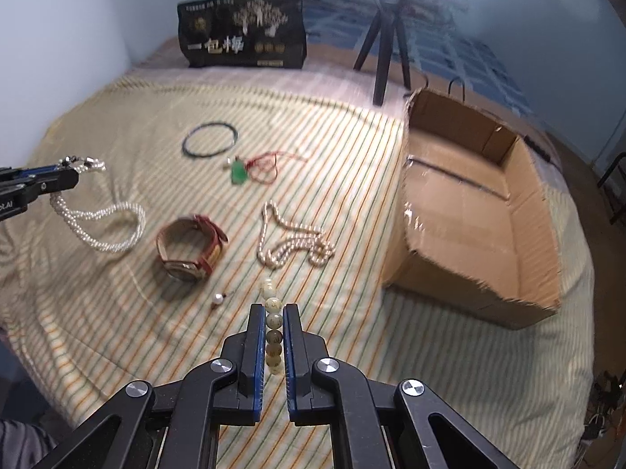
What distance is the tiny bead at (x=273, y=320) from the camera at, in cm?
12.0 centimetres.
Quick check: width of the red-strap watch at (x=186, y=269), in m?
0.058 metres.
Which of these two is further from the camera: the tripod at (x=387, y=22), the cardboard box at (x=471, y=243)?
The tripod.
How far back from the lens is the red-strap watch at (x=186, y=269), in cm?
21.2 centimetres.
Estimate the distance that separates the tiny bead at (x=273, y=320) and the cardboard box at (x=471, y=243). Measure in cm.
22.5 centimetres.
